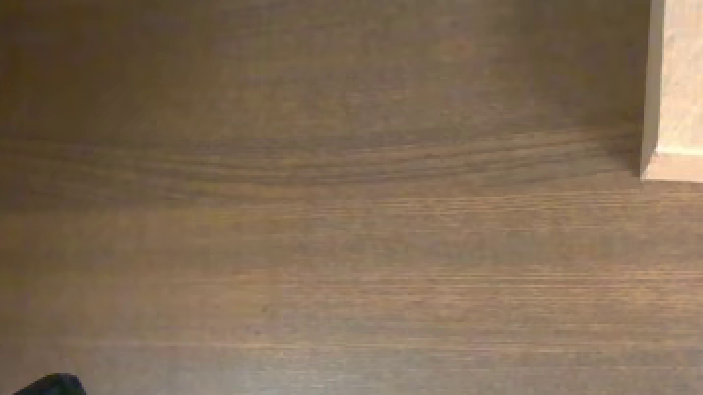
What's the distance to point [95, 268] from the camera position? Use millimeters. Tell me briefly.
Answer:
Looks like 497 mm.
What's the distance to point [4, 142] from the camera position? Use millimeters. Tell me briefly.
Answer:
Looks like 549 mm.
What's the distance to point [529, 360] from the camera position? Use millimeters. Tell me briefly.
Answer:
Looks like 376 mm.
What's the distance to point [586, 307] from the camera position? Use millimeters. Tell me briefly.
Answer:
Looks like 368 mm.
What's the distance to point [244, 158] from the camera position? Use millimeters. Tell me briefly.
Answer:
Looks like 465 mm.
